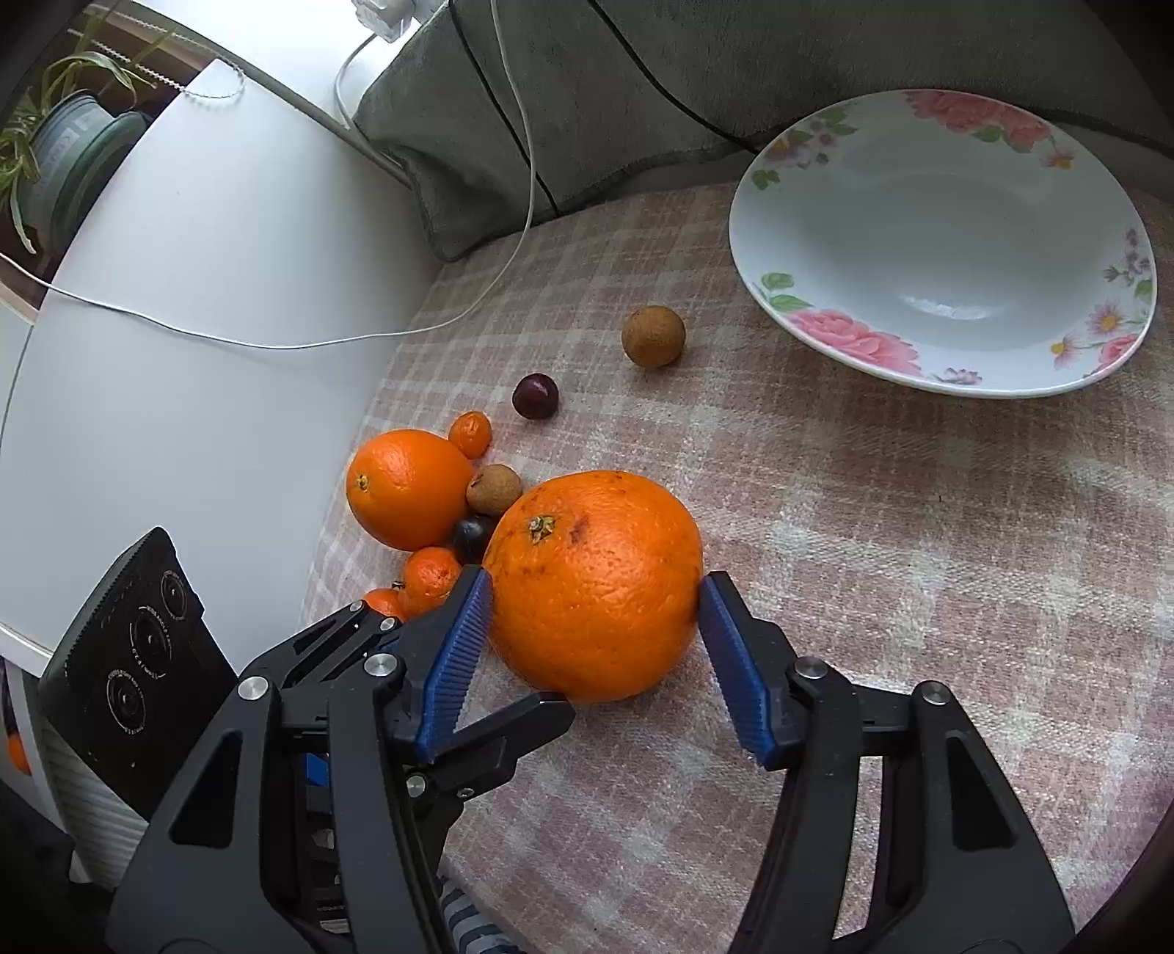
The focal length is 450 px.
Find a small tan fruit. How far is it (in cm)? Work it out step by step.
Location: (654, 332)
Edges: (621, 336), (685, 336)
Size in pixels = 685 - 621 = 64 px
Physical size ≈ 2.7 cm
Distance from the camera = focal length × physical size / size in pixels = 450 × 2.7 / 64 = 19.0 cm
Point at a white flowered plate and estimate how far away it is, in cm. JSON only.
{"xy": [935, 240], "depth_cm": 12.1}
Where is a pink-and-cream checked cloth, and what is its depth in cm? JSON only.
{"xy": [878, 541], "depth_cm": 11.4}
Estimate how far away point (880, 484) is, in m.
0.120
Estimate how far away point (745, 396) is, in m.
0.164
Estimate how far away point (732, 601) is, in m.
0.101
